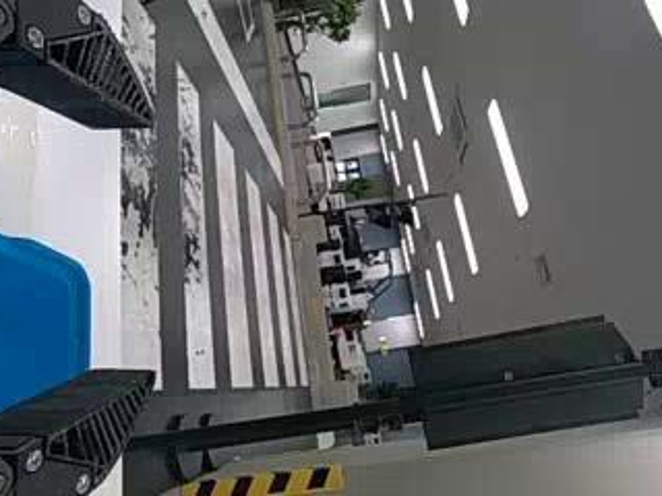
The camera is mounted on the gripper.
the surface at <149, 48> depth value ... 9.0ft.
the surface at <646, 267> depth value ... 8.5ft.
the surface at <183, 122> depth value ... 10.3ft.
